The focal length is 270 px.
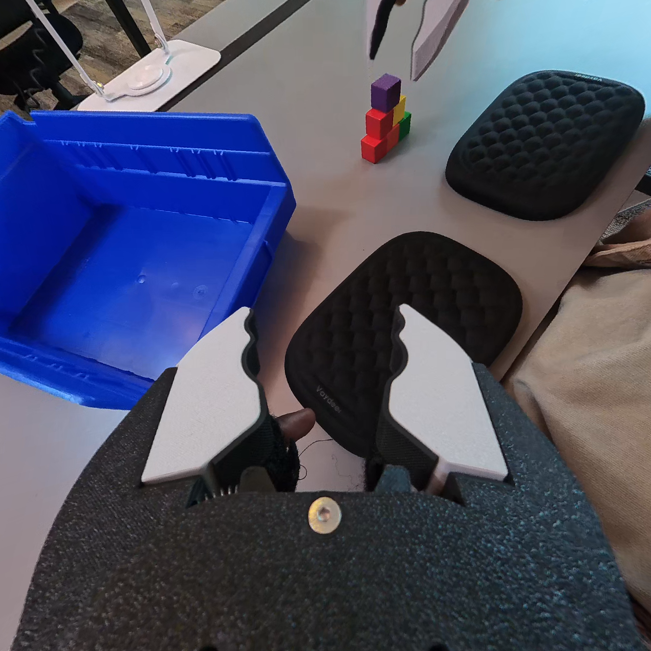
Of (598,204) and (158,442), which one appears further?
(598,204)

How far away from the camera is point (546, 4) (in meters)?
0.359

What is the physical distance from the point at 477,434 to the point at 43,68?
6.263 ft

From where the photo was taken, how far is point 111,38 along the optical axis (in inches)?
92.84

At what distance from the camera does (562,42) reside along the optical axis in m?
0.326

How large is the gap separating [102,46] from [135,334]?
11.850 ft

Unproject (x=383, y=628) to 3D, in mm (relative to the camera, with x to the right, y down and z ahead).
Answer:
(8, 42, 38)

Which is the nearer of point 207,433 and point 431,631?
point 431,631

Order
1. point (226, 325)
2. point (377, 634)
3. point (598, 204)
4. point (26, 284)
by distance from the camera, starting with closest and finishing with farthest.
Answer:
point (377, 634) → point (226, 325) → point (598, 204) → point (26, 284)

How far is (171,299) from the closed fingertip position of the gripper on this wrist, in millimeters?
203

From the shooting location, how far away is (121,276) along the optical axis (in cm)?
29.8

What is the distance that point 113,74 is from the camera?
6.837 feet

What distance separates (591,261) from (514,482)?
0.836ft

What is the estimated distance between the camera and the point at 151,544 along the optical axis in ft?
0.153

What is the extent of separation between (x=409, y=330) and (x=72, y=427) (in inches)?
11.88

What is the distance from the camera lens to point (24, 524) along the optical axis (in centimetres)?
21.4

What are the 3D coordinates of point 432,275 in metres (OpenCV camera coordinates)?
(0.086, -0.040, 0.219)

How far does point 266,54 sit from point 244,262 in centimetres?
44.0

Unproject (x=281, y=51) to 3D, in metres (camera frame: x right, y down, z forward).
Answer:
(-0.070, -0.430, 0.429)

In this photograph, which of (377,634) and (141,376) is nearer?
(377,634)

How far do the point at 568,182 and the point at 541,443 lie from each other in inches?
10.51

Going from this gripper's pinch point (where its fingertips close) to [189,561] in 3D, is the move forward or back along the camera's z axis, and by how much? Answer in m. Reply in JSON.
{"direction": "back", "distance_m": 0.100}

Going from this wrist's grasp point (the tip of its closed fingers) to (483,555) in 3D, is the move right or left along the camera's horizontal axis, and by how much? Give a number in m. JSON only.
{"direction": "right", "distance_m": 0.025}

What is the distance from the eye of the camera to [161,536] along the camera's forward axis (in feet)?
0.156

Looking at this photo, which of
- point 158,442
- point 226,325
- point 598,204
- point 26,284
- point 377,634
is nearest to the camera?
point 377,634

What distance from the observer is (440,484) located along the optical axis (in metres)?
0.063

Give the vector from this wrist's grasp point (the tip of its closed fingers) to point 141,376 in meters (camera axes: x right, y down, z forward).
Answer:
(-0.164, 0.054, 0.099)
